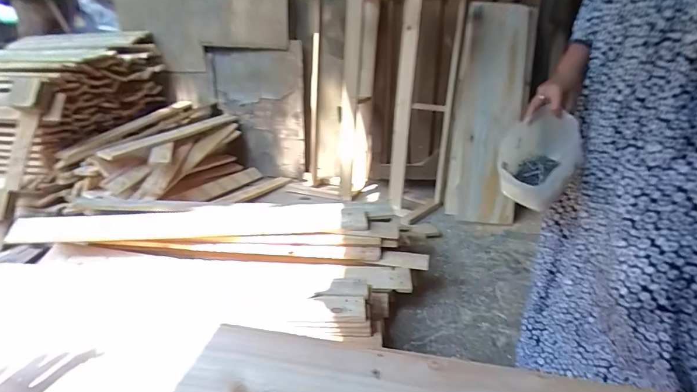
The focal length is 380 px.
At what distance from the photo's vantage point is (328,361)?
497mm

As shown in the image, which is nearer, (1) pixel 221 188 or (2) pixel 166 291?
(2) pixel 166 291

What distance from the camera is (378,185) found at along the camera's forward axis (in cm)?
283.1

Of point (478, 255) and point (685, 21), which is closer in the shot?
point (685, 21)

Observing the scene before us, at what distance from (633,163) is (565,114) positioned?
0.192 m

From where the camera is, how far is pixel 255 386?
0.453 metres

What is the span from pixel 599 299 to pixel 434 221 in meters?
1.380

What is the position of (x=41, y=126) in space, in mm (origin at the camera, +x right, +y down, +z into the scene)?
(-1645, -372, 2053)

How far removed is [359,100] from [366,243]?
134.3 centimetres

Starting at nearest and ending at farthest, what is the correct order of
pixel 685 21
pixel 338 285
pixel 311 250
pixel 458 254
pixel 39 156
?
pixel 685 21 → pixel 338 285 → pixel 311 250 → pixel 458 254 → pixel 39 156

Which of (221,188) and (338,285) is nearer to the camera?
(338,285)

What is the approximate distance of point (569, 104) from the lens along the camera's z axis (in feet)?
2.930

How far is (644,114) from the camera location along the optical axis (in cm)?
70.7

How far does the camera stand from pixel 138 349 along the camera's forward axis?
1.364 m

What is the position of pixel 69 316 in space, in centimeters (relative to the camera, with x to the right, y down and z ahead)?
(-98.6, 42.8, 135.8)

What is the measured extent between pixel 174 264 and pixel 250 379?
1.067 metres

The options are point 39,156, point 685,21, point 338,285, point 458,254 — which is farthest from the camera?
point 39,156

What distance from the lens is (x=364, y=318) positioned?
1049 mm

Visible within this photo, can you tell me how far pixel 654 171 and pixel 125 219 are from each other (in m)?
1.564

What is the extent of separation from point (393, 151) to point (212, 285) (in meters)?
1.690

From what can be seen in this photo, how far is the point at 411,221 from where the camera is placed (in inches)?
84.38

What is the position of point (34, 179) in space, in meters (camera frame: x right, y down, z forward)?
(-1.716, -0.089, 2.094)

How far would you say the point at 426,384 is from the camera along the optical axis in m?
0.469
